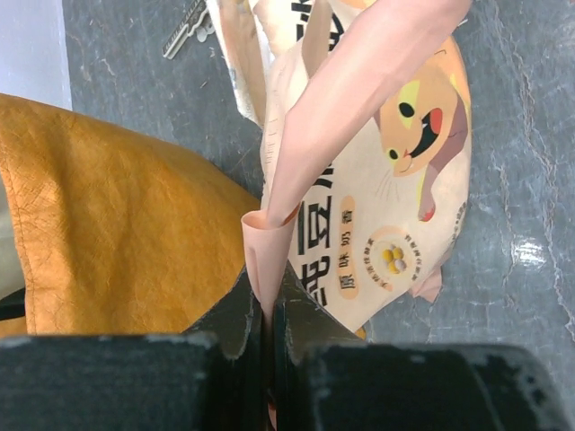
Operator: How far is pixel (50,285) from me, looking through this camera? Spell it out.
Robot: one hundred sixty-eight millimetres
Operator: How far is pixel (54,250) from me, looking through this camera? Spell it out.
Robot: one hundred seventy-one millimetres
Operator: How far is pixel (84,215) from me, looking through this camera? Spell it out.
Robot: one hundred ninety-one millimetres
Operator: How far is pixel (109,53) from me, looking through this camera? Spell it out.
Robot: five hundred fifty-five millimetres
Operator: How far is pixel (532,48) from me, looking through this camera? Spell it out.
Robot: two hundred seventy-seven millimetres
